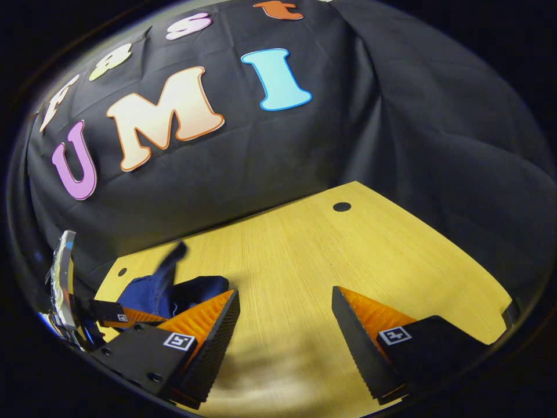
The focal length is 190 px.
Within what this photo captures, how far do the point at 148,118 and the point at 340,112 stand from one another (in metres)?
0.661

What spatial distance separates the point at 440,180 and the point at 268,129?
0.670 m

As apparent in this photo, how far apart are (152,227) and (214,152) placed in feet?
1.327

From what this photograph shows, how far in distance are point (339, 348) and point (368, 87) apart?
0.888 metres

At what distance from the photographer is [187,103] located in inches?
17.79

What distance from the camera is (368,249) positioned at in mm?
352

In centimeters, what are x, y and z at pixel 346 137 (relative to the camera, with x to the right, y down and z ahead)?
(24.8, -30.0, 60.5)

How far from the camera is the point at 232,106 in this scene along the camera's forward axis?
0.496 m

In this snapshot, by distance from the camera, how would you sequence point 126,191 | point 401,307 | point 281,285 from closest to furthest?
1. point 401,307
2. point 281,285
3. point 126,191

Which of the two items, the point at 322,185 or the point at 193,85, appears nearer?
the point at 193,85

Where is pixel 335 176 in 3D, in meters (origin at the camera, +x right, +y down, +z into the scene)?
(0.210, -0.140, 0.662)

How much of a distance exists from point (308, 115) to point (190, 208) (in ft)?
1.772

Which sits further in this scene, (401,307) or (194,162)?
(194,162)

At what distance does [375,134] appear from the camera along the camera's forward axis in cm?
61.3

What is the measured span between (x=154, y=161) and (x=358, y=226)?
645 mm

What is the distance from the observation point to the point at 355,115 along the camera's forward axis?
0.572 meters

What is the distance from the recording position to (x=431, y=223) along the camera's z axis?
613mm

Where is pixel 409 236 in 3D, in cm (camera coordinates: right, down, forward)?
(28.9, 6.7, 33.2)

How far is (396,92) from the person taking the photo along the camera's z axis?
47.3 centimetres

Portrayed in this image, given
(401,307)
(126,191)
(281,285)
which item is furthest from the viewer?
(126,191)

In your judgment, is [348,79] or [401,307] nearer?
[401,307]

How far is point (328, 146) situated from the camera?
0.606 metres

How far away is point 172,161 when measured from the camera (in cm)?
50.8
